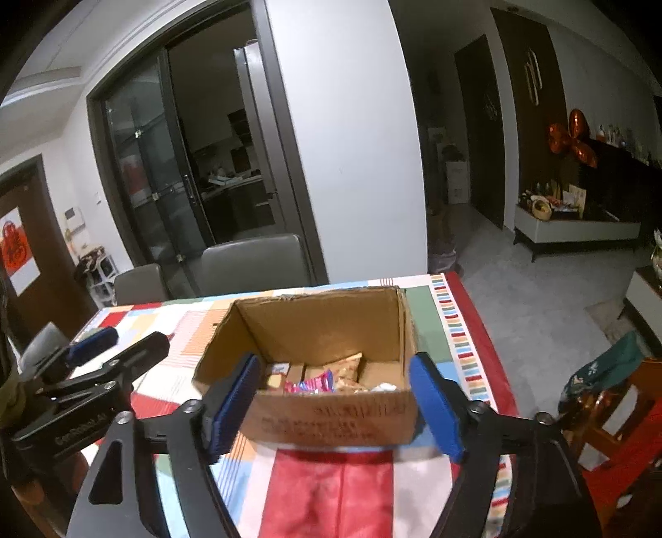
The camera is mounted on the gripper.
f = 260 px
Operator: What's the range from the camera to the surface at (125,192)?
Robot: ~1.4 m
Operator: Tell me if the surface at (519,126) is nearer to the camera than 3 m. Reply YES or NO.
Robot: YES
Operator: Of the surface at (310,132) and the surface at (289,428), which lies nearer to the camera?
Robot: The surface at (289,428)
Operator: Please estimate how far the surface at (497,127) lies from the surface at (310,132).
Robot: ~2.0 m
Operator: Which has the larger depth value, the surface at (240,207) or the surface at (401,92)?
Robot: The surface at (240,207)
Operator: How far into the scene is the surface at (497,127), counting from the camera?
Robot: ~1.8 m
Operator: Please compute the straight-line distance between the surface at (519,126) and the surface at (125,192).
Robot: ~3.3 m
